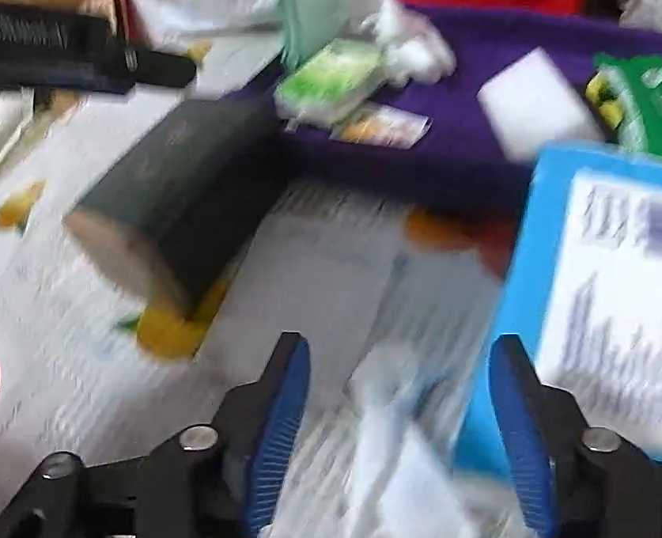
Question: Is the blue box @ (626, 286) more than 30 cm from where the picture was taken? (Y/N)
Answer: N

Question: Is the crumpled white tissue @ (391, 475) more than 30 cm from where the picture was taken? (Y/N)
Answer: N

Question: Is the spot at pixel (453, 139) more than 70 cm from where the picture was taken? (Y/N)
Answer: N

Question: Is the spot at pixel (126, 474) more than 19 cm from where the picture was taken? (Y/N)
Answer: N

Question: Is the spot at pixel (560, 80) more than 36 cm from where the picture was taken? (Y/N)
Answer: N

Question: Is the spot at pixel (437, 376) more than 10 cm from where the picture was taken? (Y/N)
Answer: Y

